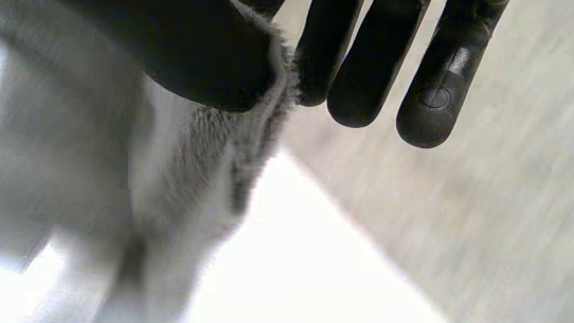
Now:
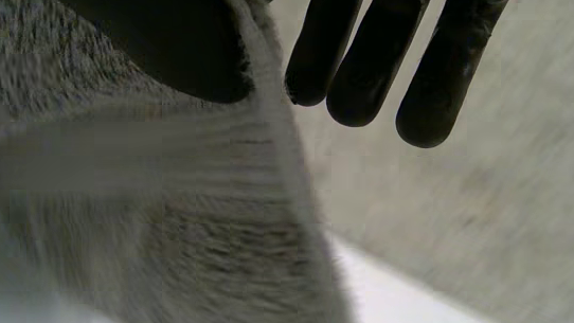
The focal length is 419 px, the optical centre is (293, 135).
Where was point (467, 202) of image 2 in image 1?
[446, 199]
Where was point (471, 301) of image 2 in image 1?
[419, 279]
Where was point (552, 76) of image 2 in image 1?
[561, 118]
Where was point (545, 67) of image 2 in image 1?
[559, 108]
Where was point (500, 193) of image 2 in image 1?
[476, 201]
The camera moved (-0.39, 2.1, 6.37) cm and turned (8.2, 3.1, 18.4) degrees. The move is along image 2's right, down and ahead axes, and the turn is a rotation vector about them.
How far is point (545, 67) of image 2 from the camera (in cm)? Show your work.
Same point in image 1: (559, 108)
Lens distortion: small
Corrected for the turn = (559, 108) rotated by (-8.2, -3.1, -18.4) degrees = (514, 91)
Parallax in x = 514 - 545 = -31 px
Pixels from centre = 514 - 293 = 221 px
Depth = (focal length · move right - pixels from centre · move ahead) / parallax = (419 · (-0.39) - 221 · 6.37) / (-31) = (-163.41 - 1407.77) / (-31) = -1571.18 / (-31) = 50.7 cm
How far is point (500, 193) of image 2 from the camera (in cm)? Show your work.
Same point in image 1: (476, 201)
Lens distortion: small
Corrected for the turn = (476, 201) rotated by (-8.2, -3.1, -18.4) degrees = (475, 202)
Parallax in x = 475 - 500 = -25 px
Pixels from centre = 475 - 293 = 182 px
Depth = (focal length · move right - pixels from centre · move ahead) / parallax = (419 · (-0.39) - 182 · 6.37) / (-25) = (-163.41 - 1159.34) / (-25) = -1322.75 / (-25) = 52.9 cm
